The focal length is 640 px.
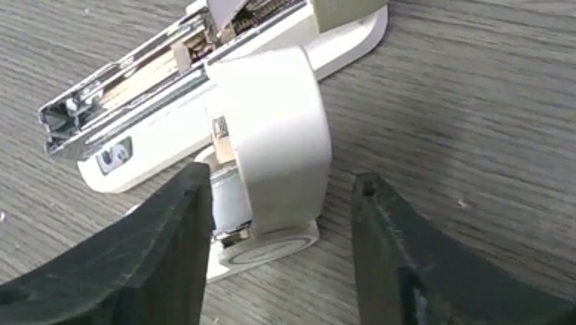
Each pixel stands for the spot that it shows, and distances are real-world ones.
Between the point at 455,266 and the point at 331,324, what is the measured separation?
78mm

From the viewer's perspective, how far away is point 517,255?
14.4cm

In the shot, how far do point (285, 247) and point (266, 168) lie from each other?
0.06 meters

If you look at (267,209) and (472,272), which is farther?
(267,209)

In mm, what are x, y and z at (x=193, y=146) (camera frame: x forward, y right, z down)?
(183, -27, -5)

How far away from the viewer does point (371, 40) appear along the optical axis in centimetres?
16.2

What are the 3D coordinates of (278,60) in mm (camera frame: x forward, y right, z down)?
(103, -2, -17)

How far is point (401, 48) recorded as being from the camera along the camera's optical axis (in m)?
0.16

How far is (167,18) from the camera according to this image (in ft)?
0.67

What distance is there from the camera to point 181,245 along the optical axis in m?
0.11

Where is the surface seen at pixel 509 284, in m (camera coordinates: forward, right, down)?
(0.084, 0.029, 0.016)

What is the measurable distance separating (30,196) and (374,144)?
126mm

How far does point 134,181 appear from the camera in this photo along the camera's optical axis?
0.19m

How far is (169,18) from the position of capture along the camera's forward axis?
203 millimetres

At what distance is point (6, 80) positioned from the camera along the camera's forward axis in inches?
9.32

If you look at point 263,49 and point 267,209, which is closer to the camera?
point 267,209

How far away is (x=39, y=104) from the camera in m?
0.23

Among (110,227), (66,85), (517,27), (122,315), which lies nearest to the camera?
(122,315)

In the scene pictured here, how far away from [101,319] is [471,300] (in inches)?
1.62

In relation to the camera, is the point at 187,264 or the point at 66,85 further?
the point at 66,85

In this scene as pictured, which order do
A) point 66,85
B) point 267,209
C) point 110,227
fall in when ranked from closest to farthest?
point 110,227, point 267,209, point 66,85

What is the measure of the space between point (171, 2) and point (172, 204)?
105 mm

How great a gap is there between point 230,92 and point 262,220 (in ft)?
0.13
